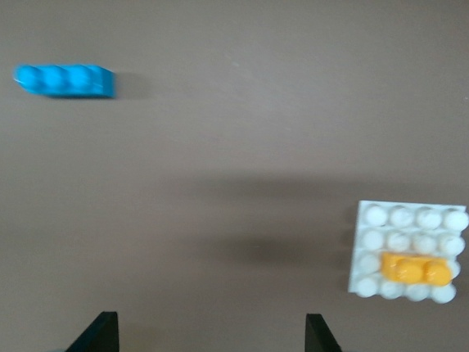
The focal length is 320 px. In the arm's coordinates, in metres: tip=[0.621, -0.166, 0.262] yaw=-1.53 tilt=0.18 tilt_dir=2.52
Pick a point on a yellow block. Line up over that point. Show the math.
Yellow block: at (403, 268)
Where the gripper would land: (248, 200)
Offset right in the image ~ 0.185 m
Offset up in the image ~ -0.069 m
Image right, in the arm's axes = (cos(yaw), sin(yaw)) = (cos(-1.53), sin(-1.53)) = (0.041, -0.999)
Image up, in the arm's axes = (-sin(yaw), cos(yaw)) = (0.999, 0.041)
Move = offset right * image right + offset up * image up = 0.185 * (0.041, -0.999) + (-0.069) * (0.999, 0.041) = (-0.061, -0.188) m
New position = tip + move = (0.621, -0.166) + (-0.061, -0.188) = (0.560, -0.354) m
Length of the move = sqrt((-0.061)**2 + (-0.188)**2) = 0.198 m
Lined up to begin with (within 0.02 m)? 0.198 >= 0.02, so no
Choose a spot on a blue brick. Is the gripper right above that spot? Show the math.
Blue brick: at (86, 81)
Where the gripper would land: (248, 200)
Offset right in the image ~ -0.179 m
Offset up in the image ~ 0.149 m
Image right, in the arm's axes = (cos(yaw), sin(yaw)) = (cos(-1.53), sin(-1.53)) = (0.041, -0.999)
Image up, in the arm's axes = (-sin(yaw), cos(yaw)) = (0.999, 0.041)
Move = offset right * image right + offset up * image up = -0.179 * (0.041, -0.999) + 0.149 * (0.999, 0.041) = (0.142, 0.185) m
New position = tip + move = (0.621, -0.166) + (0.142, 0.185) = (0.763, 0.019) m
Length of the move = sqrt(0.142**2 + 0.185**2) = 0.233 m
Lined up (within 0.02 m)? 0.233 >= 0.02, so no
